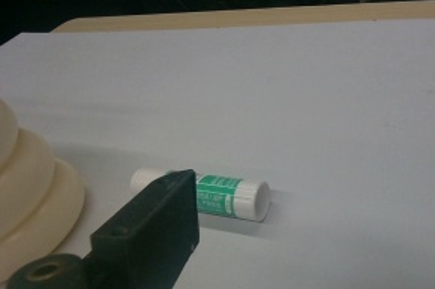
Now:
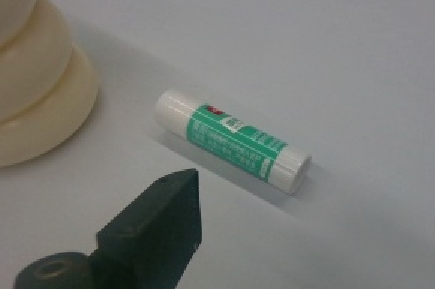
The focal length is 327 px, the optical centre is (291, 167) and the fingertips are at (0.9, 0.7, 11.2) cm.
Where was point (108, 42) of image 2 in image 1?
[88, 151]
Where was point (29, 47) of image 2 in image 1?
[17, 168]
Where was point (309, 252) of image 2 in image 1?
[287, 265]
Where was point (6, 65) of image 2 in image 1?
[1, 187]
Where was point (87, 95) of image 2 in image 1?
[76, 195]
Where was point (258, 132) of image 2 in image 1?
[216, 177]
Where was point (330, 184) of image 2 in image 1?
[295, 205]
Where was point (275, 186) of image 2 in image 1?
[243, 218]
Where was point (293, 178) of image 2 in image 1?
[253, 205]
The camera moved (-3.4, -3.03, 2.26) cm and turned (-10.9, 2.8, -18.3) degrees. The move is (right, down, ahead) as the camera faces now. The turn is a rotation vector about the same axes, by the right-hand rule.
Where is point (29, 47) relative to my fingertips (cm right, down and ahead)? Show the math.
In image 1: (17, 168)
Lens distortion: small
Without the rotation = (17, 168) rotated by (10.9, -2.8, 18.3) degrees = (1, 7)
Shift in y = 7 - 47 = -40 px
Pixels from centre = 7 - 167 = -160 px
Depth = (focal length × move down - pixels from centre × move ahead) / shift = (327 × (-3.03) - (-160) × 2.26) / (-40) = (-990.81 - (-361.6)) / (-40) = -629.21 / (-40) = 15.7 cm
Right of the camera = (x - centre x) × depth / focal length = (29 - 291) × 15.7 / 327 = -12.6 cm
Down from the camera = (y - centre y) × depth / focal length = (47 - 167) × 15.7 / 327 = -5.8 cm
Offset = (right, down, depth) - fingertips = (-12.6, -5.8, 15.7) - (0.9, 0.7, 11.2) = (-13.5, -6.5, 4.5) cm
Between the fingers? no
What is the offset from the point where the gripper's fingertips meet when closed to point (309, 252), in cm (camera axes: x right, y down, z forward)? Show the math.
In image 1: (287, 265)
Lens distortion: small
Without the rotation = (287, 265) rotated by (10.9, -2.8, 18.3) degrees = (252, 193)
Shift in y = 193 - 252 = -59 px
Pixels from centre = 193 - 167 = 26 px
Depth = (focal length × move down - pixels from centre × move ahead) / shift = (327 × (-3.03) - 26 × 2.26) / (-59) = (-990.81 - 58.76) / (-59) = -1049.57 / (-59) = 17.8 cm
Right of the camera = (x - centre x) × depth / focal length = (309 - 291) × 17.8 / 327 = 1.0 cm
Down from the camera = (y - centre y) × depth / focal length = (252 - 167) × 17.8 / 327 = 4.6 cm
Offset = (right, down, depth) - fingertips = (1.0, 4.6, 17.8) - (0.9, 0.7, 11.2) = (0.1, 3.9, 6.6) cm
Between the fingers? no
